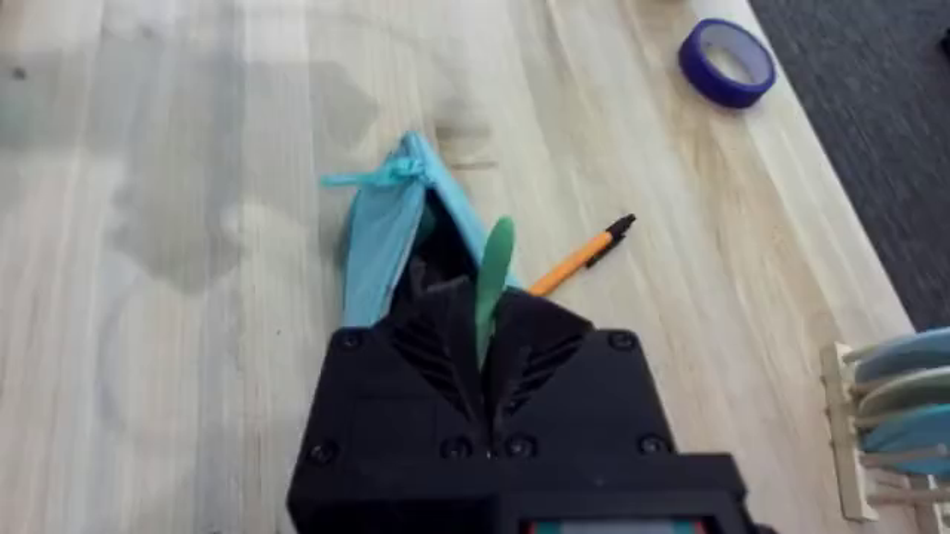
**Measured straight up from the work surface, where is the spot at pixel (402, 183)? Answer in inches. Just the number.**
3.4

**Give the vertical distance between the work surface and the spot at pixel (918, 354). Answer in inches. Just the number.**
3.1

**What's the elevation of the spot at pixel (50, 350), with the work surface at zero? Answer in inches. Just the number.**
0.0

